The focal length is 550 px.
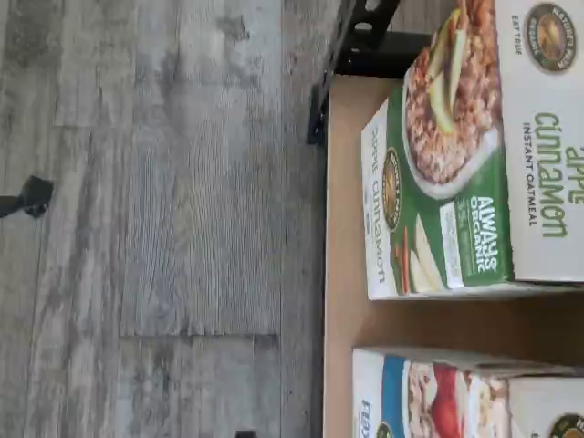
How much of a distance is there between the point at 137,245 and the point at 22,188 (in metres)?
0.11

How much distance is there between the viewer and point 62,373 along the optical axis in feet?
1.48

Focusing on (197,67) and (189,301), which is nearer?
(189,301)

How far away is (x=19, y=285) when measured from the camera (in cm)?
46.1

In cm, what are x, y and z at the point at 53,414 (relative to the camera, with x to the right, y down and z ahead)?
(-19.9, 15.0, 44.7)

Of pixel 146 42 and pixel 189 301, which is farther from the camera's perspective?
pixel 146 42

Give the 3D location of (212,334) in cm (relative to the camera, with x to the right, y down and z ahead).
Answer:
(-7.4, 8.9, 46.4)

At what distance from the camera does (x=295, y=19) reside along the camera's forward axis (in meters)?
0.52

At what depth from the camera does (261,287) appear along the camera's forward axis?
47.3 cm

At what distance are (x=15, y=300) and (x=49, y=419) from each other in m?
0.10

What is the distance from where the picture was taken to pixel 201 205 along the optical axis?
481 millimetres

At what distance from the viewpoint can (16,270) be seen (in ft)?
1.52

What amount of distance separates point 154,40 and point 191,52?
0.113ft

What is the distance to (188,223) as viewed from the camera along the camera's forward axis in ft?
1.57

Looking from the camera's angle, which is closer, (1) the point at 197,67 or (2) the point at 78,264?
(2) the point at 78,264

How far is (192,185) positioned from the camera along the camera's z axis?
1.583 feet

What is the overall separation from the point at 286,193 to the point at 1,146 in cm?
24.8

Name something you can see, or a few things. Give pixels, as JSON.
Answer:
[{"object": "blue box", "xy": [438, 398]}, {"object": "green apple cinnamon carton", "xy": [456, 163]}, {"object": "tan shelf board", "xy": [343, 229]}]
